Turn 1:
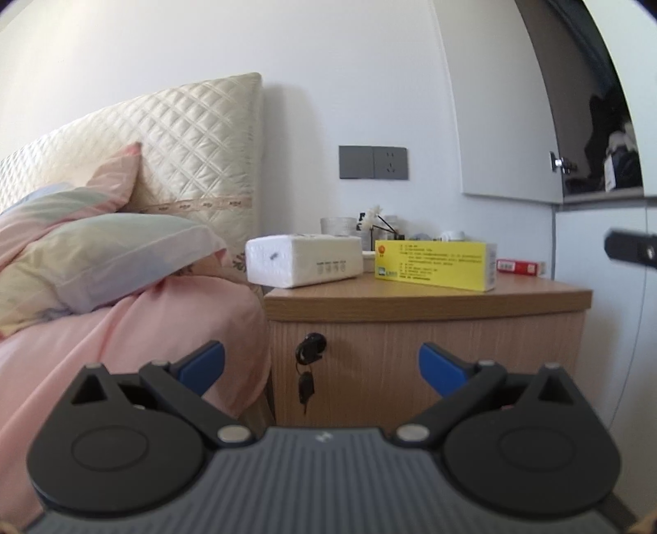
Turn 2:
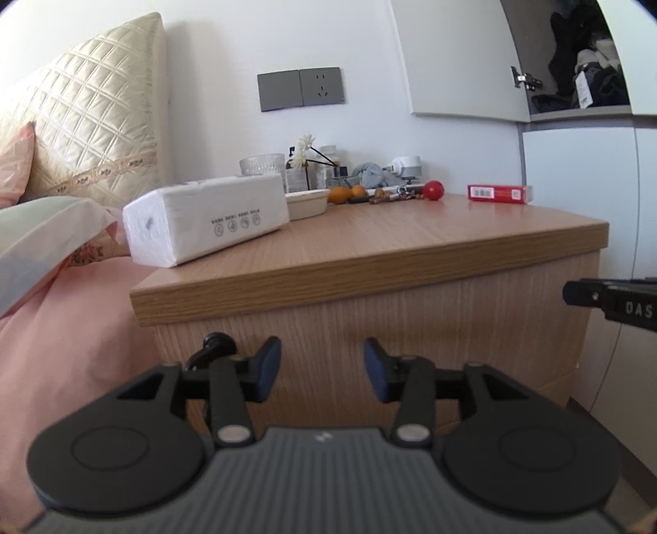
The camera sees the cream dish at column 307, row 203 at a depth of 36.2 centimeters.
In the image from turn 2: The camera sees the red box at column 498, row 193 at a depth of 33.6 centimeters.
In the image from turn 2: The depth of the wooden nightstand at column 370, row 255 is 17.2 centimeters.
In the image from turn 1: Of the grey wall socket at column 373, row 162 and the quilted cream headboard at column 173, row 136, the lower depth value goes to the quilted cream headboard.
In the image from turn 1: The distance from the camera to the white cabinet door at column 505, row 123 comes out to 65.4 centimeters.
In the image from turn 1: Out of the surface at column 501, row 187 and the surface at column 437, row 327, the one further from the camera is the surface at column 501, row 187.
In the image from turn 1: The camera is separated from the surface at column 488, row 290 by 29.7 centimeters.
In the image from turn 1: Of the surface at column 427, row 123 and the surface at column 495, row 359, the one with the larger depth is the surface at column 427, row 123.
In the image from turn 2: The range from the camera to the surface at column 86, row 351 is 19.2 centimeters.
